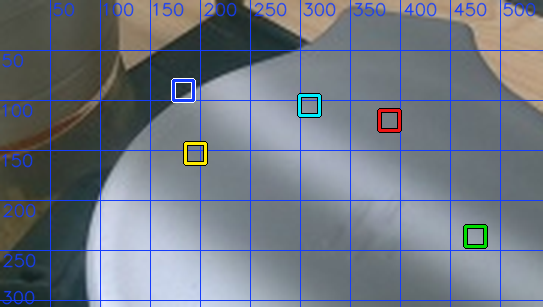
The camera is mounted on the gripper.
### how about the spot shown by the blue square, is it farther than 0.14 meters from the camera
yes

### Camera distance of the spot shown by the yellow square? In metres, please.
0.085 meters

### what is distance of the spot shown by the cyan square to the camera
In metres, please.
0.090 meters

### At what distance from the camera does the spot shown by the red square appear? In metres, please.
0.088 meters

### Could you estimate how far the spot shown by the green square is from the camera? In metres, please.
0.076 meters

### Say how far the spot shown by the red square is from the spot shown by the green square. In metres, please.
0.020 meters

